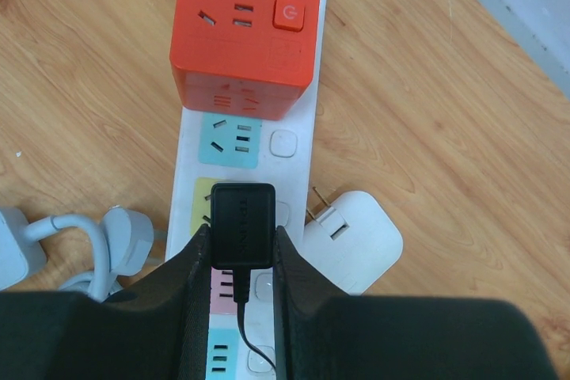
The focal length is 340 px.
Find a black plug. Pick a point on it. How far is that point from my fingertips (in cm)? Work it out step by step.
Where the fingertips would meet: at (245, 232), depth ≈ 14.9 cm
Black plug: at (242, 226), depth ≈ 13.4 cm
Ahead = object depth - fingertip depth = 13.4 - 14.9 = -1.5 cm
Right of the fingertips ≈ 0.0 cm
Down from the fingertips ≈ -0.5 cm
Distance = sqrt(ahead^2 + right^2 + down^2) = sqrt((-1.5)^2 + 0.0^2 + (-0.5)^2) = 1.6 cm
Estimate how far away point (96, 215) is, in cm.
21.0
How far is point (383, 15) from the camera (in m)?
0.25
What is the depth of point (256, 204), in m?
0.13
